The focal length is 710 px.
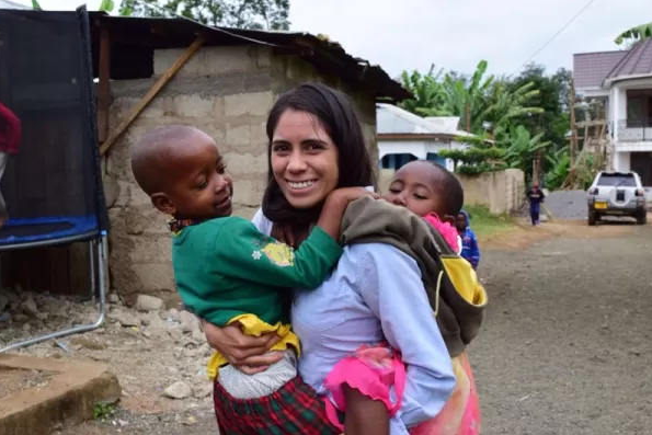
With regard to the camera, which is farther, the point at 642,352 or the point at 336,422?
the point at 642,352

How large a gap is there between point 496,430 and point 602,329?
131 inches

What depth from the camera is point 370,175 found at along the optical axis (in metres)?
1.74

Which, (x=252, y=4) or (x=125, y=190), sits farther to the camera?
(x=252, y=4)

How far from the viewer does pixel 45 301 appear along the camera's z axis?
6522mm

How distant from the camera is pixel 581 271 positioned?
445 inches

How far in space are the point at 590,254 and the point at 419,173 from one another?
12205 mm

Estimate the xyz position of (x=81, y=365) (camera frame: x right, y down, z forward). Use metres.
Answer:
(-1.50, 0.91, 4.35)

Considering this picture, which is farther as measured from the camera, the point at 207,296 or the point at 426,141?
the point at 426,141

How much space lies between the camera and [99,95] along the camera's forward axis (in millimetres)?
6580

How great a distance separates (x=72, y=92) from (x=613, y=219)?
19641mm

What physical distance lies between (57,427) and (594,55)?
33334mm

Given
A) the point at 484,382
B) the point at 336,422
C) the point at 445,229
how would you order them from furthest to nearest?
the point at 484,382 > the point at 445,229 > the point at 336,422

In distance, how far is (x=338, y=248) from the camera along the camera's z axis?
157cm

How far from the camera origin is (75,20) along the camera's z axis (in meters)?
5.52

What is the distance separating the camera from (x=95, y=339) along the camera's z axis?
226 inches

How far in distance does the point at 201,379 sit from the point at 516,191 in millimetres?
21562

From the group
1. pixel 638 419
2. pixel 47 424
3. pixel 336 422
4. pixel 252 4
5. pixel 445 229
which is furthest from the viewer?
pixel 252 4

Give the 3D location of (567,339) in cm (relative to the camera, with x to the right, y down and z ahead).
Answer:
(229, 115, 671)

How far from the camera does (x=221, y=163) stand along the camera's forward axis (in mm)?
1862

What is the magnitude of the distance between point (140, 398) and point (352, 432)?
345 centimetres

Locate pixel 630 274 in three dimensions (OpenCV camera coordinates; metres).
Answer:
(4.66, 0.87, 10.83)

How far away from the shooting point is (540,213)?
77.9 ft
